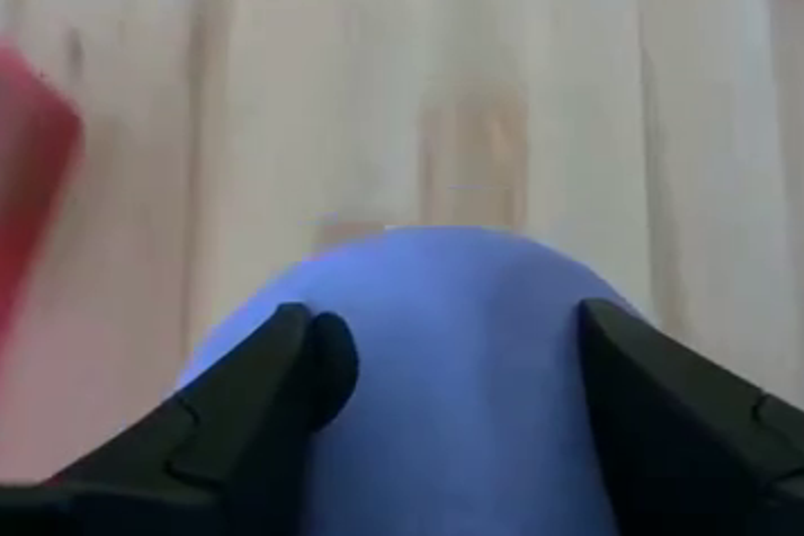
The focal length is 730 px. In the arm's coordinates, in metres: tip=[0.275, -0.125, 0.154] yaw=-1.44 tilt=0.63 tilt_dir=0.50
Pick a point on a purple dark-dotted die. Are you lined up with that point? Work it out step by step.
Purple dark-dotted die: pixel (440, 467)
Spot straight below the gripper: (448, 331)
Gap right in the picture ≈ 0.003 m
Gap up in the picture ≈ -0.018 m
Picture right, in the arm's axes = (cos(yaw), sin(yaw)) = (cos(-1.44), sin(-1.44)) = (0.130, -0.991)
Picture up, in the arm's axes = (-sin(yaw), cos(yaw)) = (0.991, 0.130)
Move = gap right × picture right + gap up × picture up = 0.003 × (0.130, -0.991) + (-0.018) × (0.991, 0.130) = (-0.017, -0.005) m
New position = tip + move = (0.275, -0.125) + (-0.017, -0.005) = (0.258, -0.130) m
Distance to move = √((-0.017)² + (-0.005)²) = 0.018 m
Lined up (within 0.02 m)? 0.018 < 0.02, so yes
